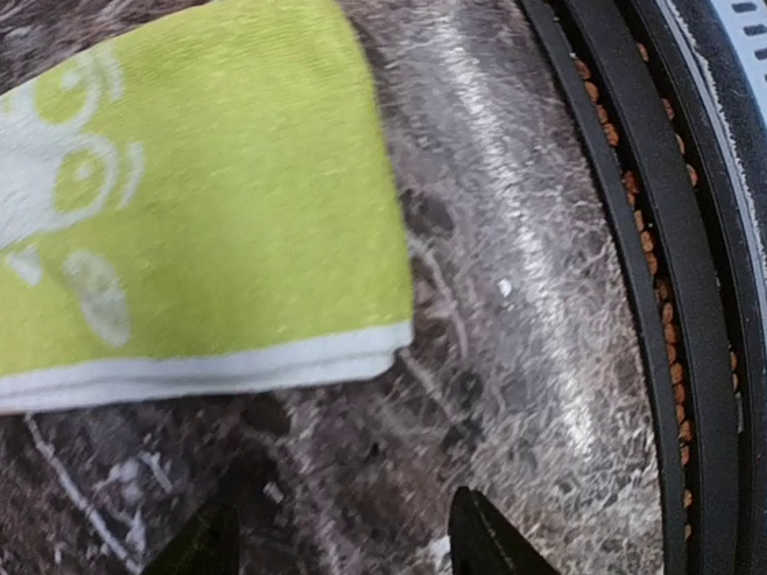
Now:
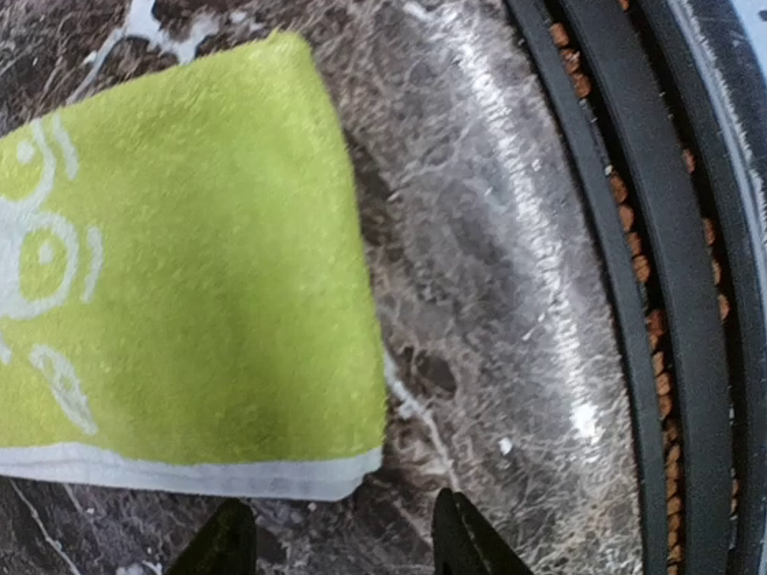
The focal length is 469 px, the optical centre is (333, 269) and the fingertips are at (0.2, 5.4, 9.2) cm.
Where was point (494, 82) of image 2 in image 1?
out of view
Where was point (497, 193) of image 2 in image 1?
[477, 62]
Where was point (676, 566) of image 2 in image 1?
[687, 447]
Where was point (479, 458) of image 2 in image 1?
[481, 300]
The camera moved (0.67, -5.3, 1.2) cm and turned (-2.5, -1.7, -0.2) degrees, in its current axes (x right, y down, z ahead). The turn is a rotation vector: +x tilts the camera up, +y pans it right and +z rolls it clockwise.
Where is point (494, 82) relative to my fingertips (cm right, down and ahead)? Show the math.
Same point in image 1: out of view, so can't triangulate
Depth by eye ≈ 12.3 cm
Right of the camera ≈ 4.7 cm
Down from the camera ≈ -5.4 cm
From the fingertips = (right, down, depth) - fingertips = (4.7, -5.4, 12.3) - (0.2, 5.4, 9.2) = (4.5, -10.8, 3.1) cm
Between the fingers? no
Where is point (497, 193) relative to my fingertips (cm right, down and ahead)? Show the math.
Same point in image 1: (477, 62)
Lens distortion: too large to triangulate
Depth by eye ≈ 12.4 cm
Right of the camera ≈ 4.6 cm
Down from the camera ≈ -2.1 cm
From the fingertips = (right, down, depth) - fingertips = (4.6, -2.1, 12.4) - (0.2, 5.4, 9.2) = (4.4, -7.5, 3.2) cm
Between the fingers? no
